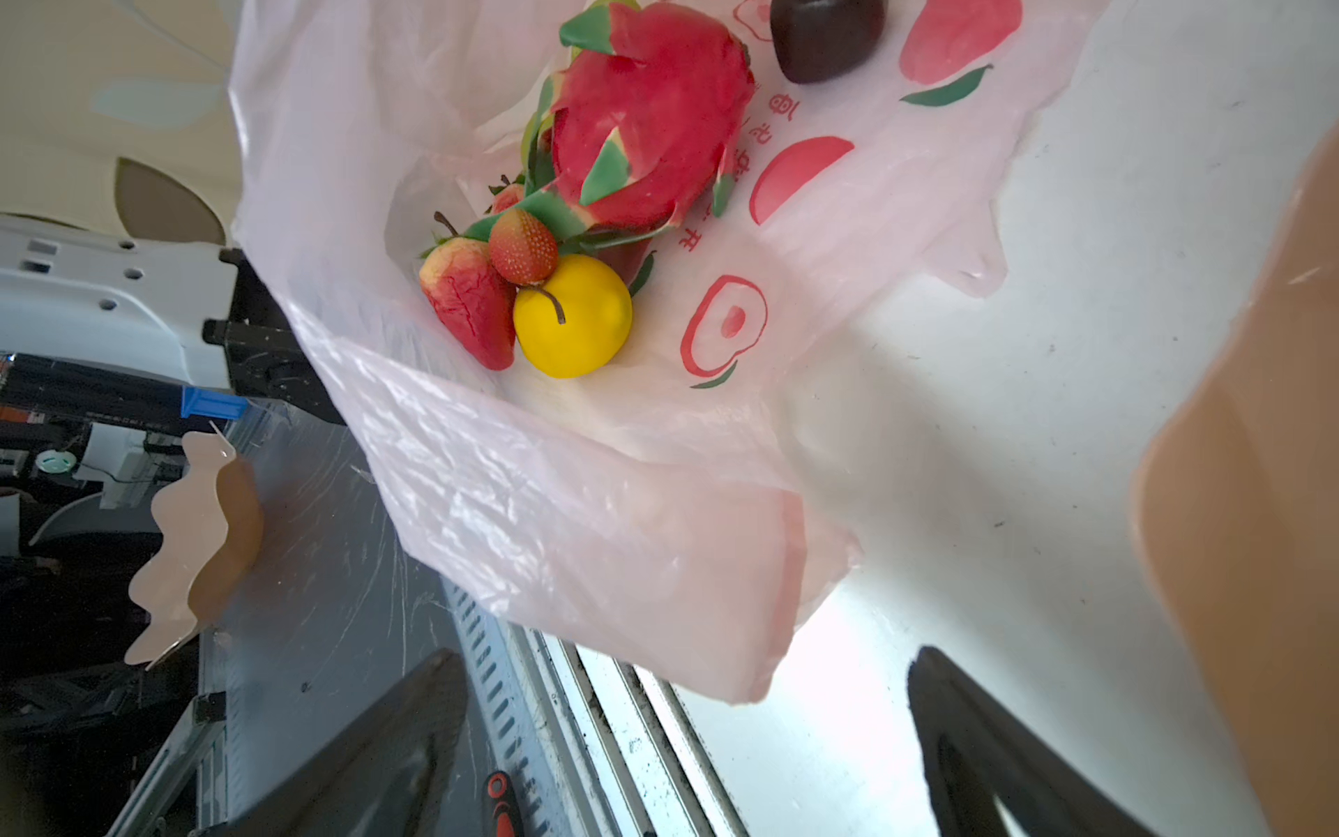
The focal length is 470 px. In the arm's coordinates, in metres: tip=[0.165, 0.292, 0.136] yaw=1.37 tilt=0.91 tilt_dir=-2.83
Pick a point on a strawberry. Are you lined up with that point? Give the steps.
Strawberry: at (523, 245)
Spot straight below the gripper: (839, 621)
Error right in the picture ≈ -0.123 m
Error up in the picture ≈ 0.167 m
Picture right, in the arm's axes = (cos(yaw), sin(yaw)) = (cos(1.37), sin(1.37)) = (0.199, 0.980)
Picture up, in the arm's axes = (-sin(yaw), cos(yaw)) = (-0.980, 0.199)
Move = error right × picture right + error up × picture up = -0.123 × (0.199, 0.980) + 0.167 × (-0.980, 0.199) = (-0.188, -0.087) m
Goal = tip + move = (0.165, 0.292) + (-0.188, -0.087) = (-0.023, 0.205) m
Length of the move = √((-0.188)² + (-0.087)²) = 0.207 m
Lined up (within 0.02 m)? 0.207 ≥ 0.02, so no
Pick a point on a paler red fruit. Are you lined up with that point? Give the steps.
Paler red fruit: at (471, 298)
Spot straight below the gripper: (839, 621)
Error right in the picture ≈ -0.163 m
Error up in the picture ≈ 0.152 m
Picture right, in the arm's axes = (cos(yaw), sin(yaw)) = (cos(1.37), sin(1.37)) = (0.199, 0.980)
Picture up, in the arm's axes = (-sin(yaw), cos(yaw)) = (-0.980, 0.199)
Move = error right × picture right + error up × picture up = -0.163 × (0.199, 0.980) + 0.152 × (-0.980, 0.199) = (-0.181, -0.129) m
Goal = tip + move = (0.165, 0.292) + (-0.181, -0.129) = (-0.016, 0.163) m
Length of the move = √((-0.181)² + (-0.129)²) = 0.222 m
Lined up (within 0.02 m)? 0.222 ≥ 0.02, so no
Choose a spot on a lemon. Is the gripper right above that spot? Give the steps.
Lemon: at (574, 315)
Spot straight below the gripper: (839, 621)
Error right in the picture ≈ -0.117 m
Error up in the picture ≈ 0.144 m
Picture right, in the arm's axes = (cos(yaw), sin(yaw)) = (cos(1.37), sin(1.37)) = (0.199, 0.980)
Picture up, in the arm's axes = (-sin(yaw), cos(yaw)) = (-0.980, 0.199)
Move = error right × picture right + error up × picture up = -0.117 × (0.199, 0.980) + 0.144 × (-0.980, 0.199) = (-0.164, -0.086) m
Goal = tip + move = (0.165, 0.292) + (-0.164, -0.086) = (0.001, 0.206) m
Length of the move = √((-0.164)² + (-0.086)²) = 0.185 m
Lined up (within 0.02 m)? 0.185 ≥ 0.02, so no
